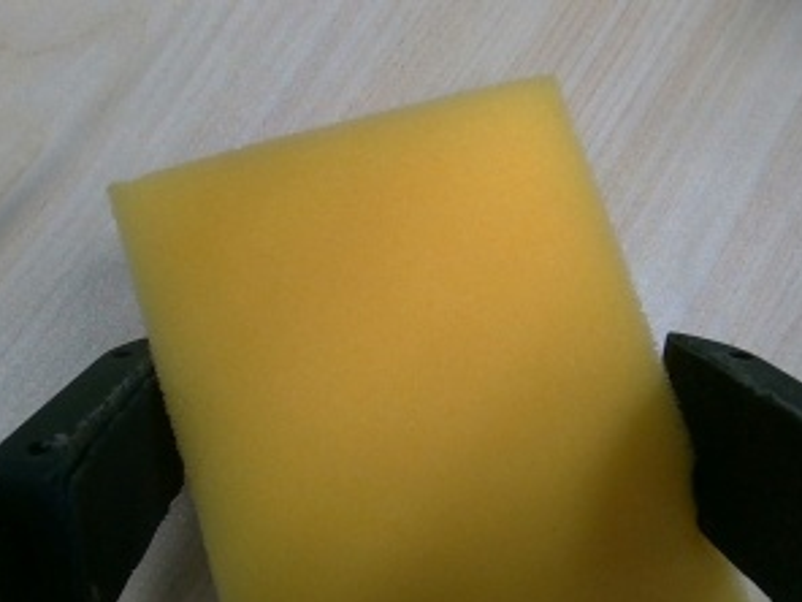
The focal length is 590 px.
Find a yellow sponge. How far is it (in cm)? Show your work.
Location: (434, 443)
Edges: (191, 482), (654, 356)
Size in the image = √((654 − 191)² + (482 − 356)²) = 480 px
Actual size ≈ 6.7 cm
Depth = focal length × actual size ÷ size in the image = 590 × 6.7 ÷ 480 = 8.2 cm
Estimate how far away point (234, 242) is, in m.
0.079
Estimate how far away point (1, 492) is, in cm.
6.2
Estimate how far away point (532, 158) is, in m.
0.093
